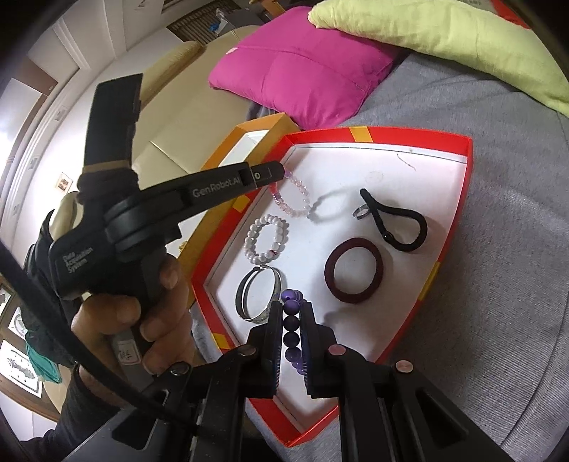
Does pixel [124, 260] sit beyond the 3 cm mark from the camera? Yes.
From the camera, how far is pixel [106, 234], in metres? Pixel [106, 234] sits about 0.066 m away.
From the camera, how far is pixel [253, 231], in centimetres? 27.2 cm from the camera.
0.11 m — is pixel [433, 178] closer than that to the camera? No.
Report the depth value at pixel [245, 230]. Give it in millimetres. It's roughly 297 mm from the lens.
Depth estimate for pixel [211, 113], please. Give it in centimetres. Approximately 44.4 cm.
